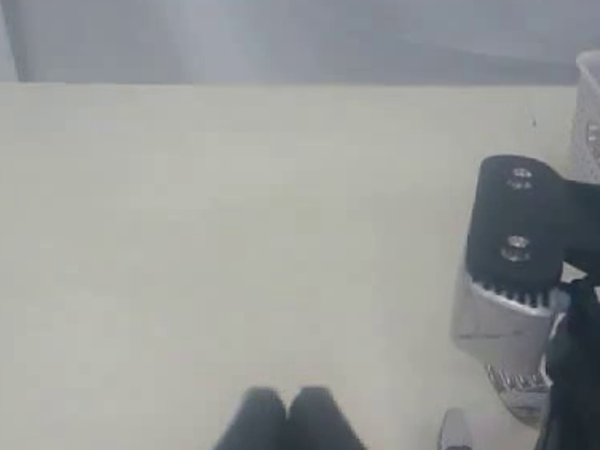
**Distance, the spot at pixel (236, 371) to the spot at pixel (559, 371)?
[a] 58 centimetres
[b] 33 centimetres
[c] 19 centimetres
[d] 103 centimetres**
[c]

**Hey, which is nearer the camera, the spot at pixel (337, 447) or the spot at pixel (473, 149)?
[a] the spot at pixel (473, 149)
[b] the spot at pixel (337, 447)**
[b]

**Please tell me the depth of the spot at pixel (351, 241) as seen from the camera.
[a] 48 centimetres
[b] 14 centimetres
[c] 26 centimetres**
[a]

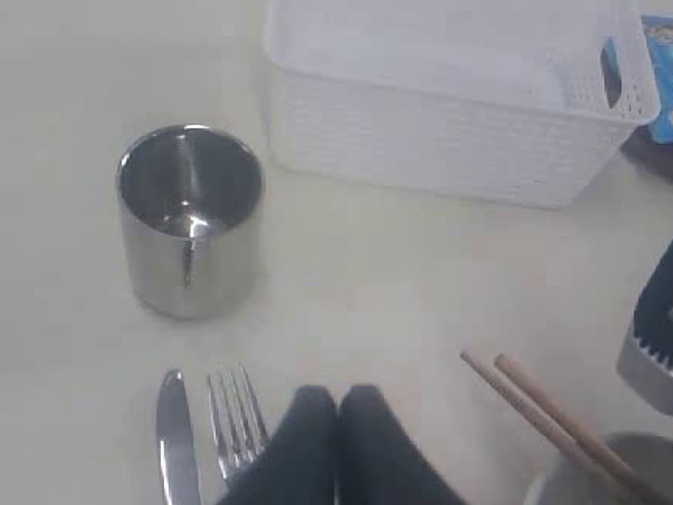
**Distance, the spot at pixel (489, 38) to the spot at pixel (86, 471)?
[a] 60 centimetres
[b] 38 centimetres
[c] 24 centimetres
[d] 94 centimetres**
[b]

**Hey, which is nearer the camera, the spot at pixel (375, 233) or the spot at pixel (489, 38)?
[a] the spot at pixel (375, 233)
[b] the spot at pixel (489, 38)**
[a]

**Please tell me the depth of the spot at pixel (597, 385) as seen from the camera.
[a] 20 centimetres
[b] 9 centimetres
[c] 41 centimetres**
[c]

